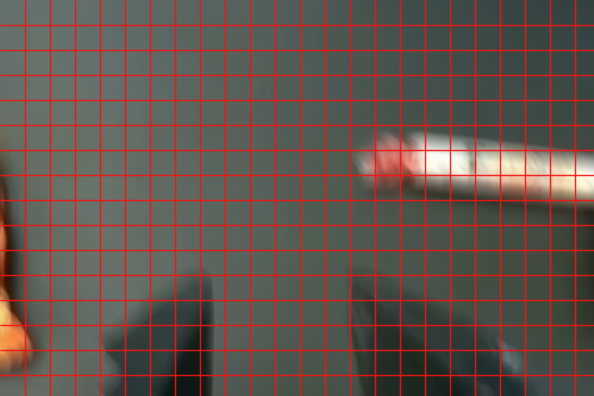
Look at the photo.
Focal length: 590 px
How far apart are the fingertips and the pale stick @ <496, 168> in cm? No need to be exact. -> 10 cm
